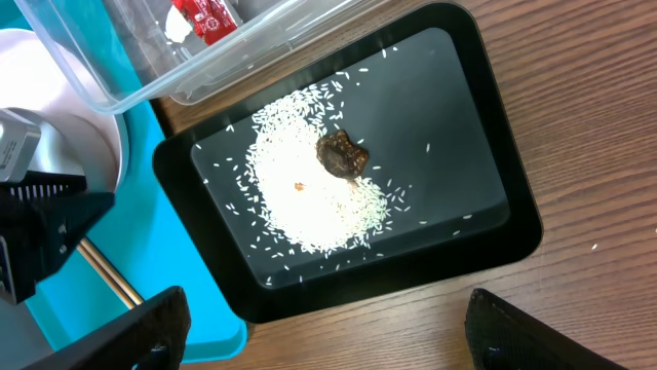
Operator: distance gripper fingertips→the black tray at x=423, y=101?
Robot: ~0.203 meters.
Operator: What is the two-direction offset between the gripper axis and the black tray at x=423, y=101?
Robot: Right by 0.074 meters, up by 0.023 meters.
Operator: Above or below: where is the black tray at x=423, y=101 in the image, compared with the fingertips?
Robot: Above.
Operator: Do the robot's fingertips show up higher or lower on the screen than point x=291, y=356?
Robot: Higher.
